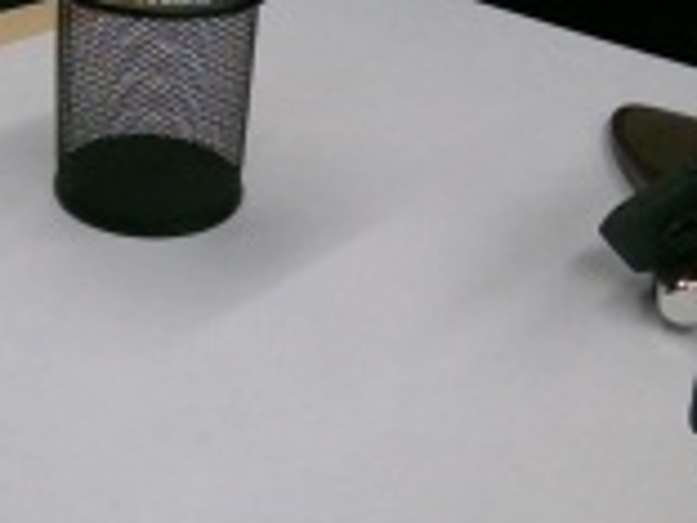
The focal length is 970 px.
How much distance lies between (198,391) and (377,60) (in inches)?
12.76

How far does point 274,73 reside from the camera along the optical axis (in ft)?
1.816

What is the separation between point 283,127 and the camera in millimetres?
495

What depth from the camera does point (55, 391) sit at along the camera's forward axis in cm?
30.6

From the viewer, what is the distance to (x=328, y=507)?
28.7 centimetres

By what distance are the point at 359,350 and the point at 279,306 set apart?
0.119ft

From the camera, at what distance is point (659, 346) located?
15.09 inches

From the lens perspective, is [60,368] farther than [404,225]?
No

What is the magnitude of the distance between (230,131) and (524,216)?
14.4cm

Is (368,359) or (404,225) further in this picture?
(404,225)

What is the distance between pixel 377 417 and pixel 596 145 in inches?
10.21

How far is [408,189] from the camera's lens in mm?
459

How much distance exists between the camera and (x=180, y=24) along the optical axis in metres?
0.342

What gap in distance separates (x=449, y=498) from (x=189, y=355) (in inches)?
3.88

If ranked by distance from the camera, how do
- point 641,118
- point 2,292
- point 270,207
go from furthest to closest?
point 641,118 > point 270,207 > point 2,292

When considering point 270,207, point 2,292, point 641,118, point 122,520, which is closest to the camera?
point 122,520

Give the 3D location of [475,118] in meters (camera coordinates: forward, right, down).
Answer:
(0.537, 0.065, -0.076)

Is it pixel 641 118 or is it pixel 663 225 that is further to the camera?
pixel 641 118

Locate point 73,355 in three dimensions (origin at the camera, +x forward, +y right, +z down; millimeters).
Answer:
(324, -94, 32)

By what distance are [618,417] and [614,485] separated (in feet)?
0.110

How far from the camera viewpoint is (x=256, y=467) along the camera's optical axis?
0.295 metres

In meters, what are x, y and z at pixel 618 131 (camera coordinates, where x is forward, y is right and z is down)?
(0.525, 0.134, -0.066)

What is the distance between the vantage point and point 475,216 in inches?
17.55
